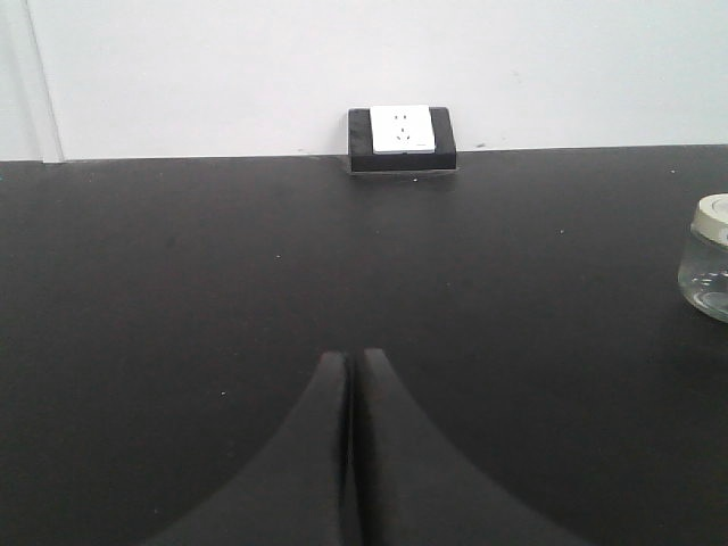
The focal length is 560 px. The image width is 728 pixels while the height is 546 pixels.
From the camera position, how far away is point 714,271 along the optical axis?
414 millimetres

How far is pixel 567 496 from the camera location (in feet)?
0.946

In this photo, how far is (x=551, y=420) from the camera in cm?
33.7

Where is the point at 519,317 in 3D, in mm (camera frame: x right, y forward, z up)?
(132, 439, -55)

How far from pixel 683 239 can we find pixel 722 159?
323 millimetres

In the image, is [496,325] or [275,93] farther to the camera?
[275,93]

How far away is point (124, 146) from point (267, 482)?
0.856 meters

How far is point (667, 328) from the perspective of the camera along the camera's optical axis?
1.387 ft

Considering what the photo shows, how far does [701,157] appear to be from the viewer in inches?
31.58

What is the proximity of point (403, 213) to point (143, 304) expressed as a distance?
302 mm

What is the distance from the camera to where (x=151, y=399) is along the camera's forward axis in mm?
359

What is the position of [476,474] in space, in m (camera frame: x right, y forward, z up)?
(0.016, 0.072, -0.029)

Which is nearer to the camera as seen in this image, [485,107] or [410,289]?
[410,289]

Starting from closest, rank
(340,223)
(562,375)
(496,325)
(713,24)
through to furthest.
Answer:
1. (562,375)
2. (496,325)
3. (340,223)
4. (713,24)

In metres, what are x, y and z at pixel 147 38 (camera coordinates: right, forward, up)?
(-0.278, 0.775, 0.287)

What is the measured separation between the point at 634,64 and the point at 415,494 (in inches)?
35.37

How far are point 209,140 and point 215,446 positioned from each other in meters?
0.603

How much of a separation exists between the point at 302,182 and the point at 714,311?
18.90 inches

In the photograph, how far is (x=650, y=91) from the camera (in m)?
0.834

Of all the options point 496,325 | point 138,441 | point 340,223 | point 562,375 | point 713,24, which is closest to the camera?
point 138,441

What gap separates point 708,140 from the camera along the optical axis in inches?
34.34

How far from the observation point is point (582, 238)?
0.569 metres

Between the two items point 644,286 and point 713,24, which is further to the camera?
point 713,24
